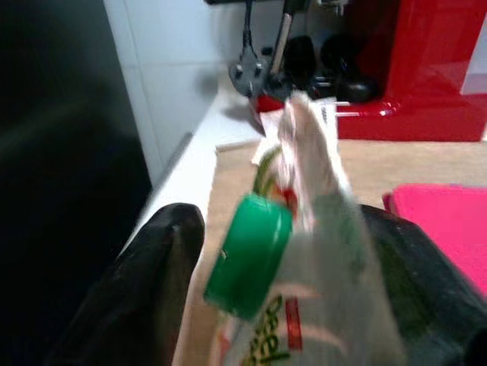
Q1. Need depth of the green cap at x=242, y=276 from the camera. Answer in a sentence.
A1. The green cap at x=242, y=276 lies at roughly 9.4 centimeters from the camera.

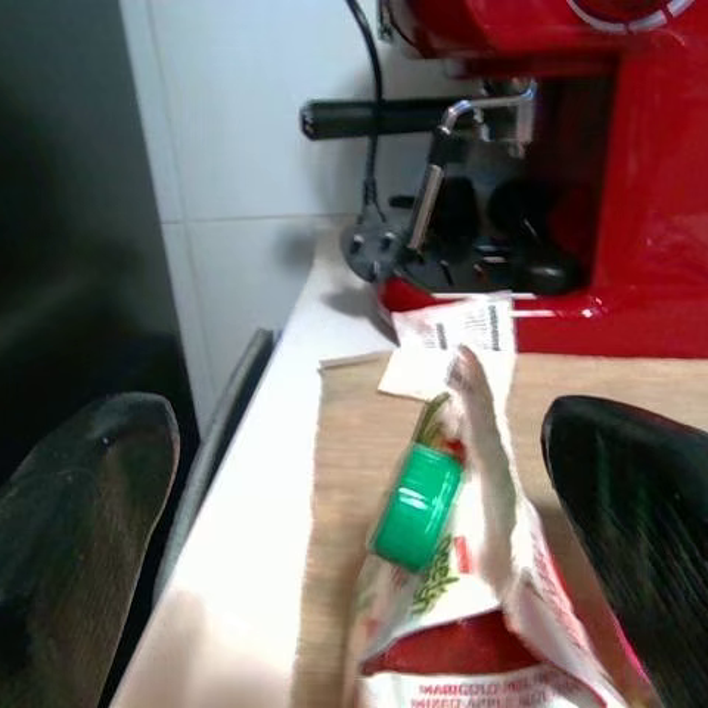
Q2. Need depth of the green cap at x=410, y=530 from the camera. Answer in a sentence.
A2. The green cap at x=410, y=530 lies at roughly 14.4 centimeters from the camera.

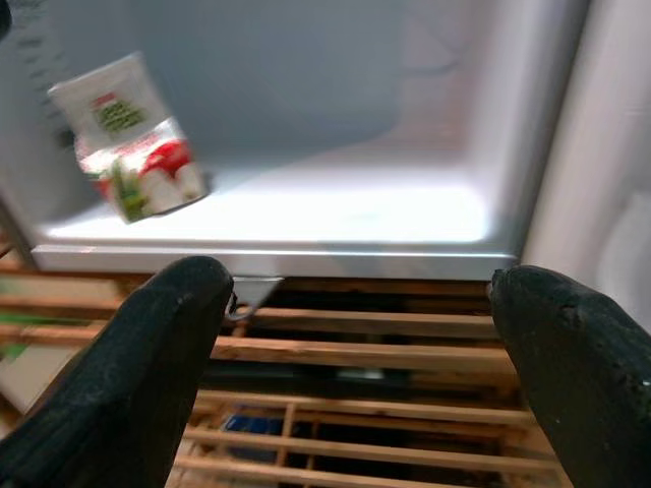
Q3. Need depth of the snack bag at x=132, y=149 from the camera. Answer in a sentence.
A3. The snack bag at x=132, y=149 lies at roughly 31.9 centimeters from the camera.

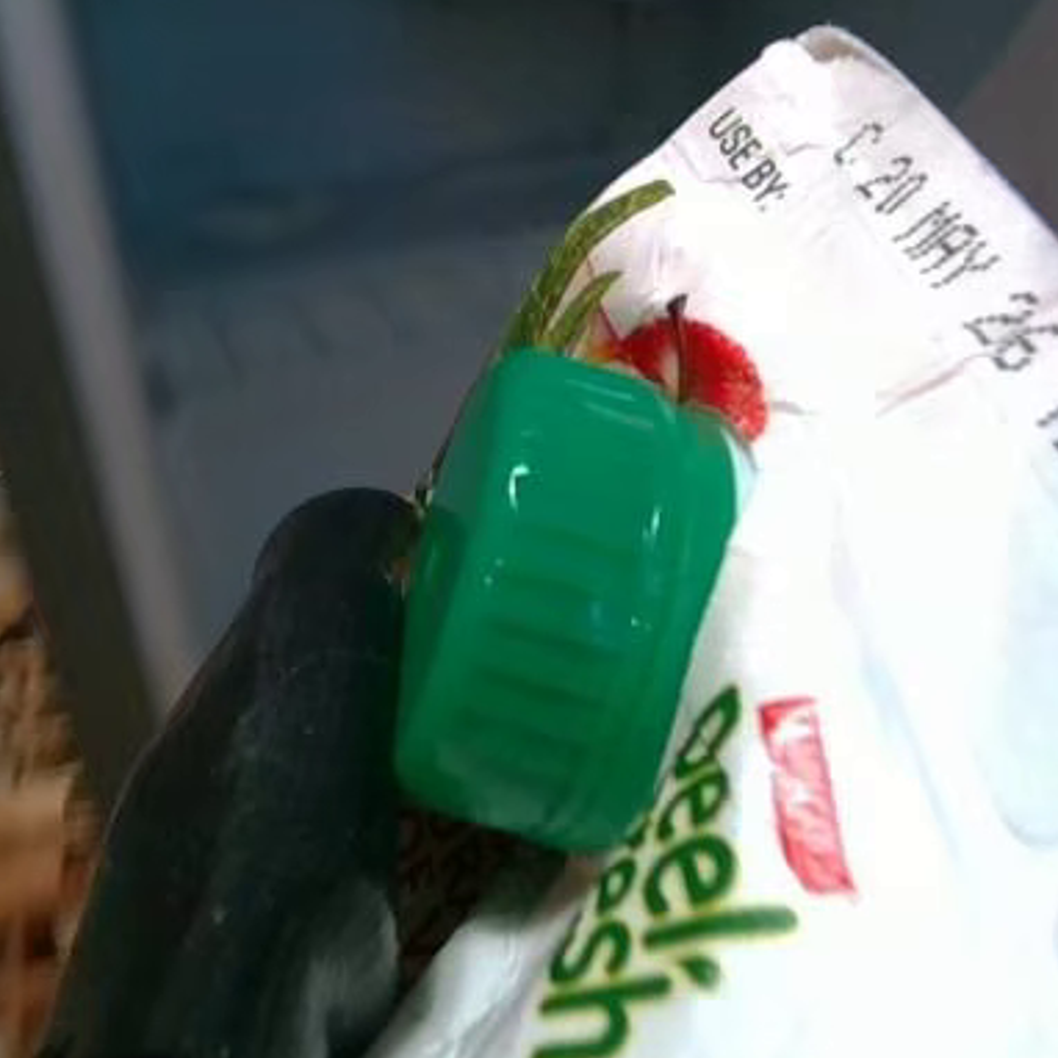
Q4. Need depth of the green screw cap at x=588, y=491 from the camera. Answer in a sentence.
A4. The green screw cap at x=588, y=491 lies at roughly 6.1 centimeters from the camera.

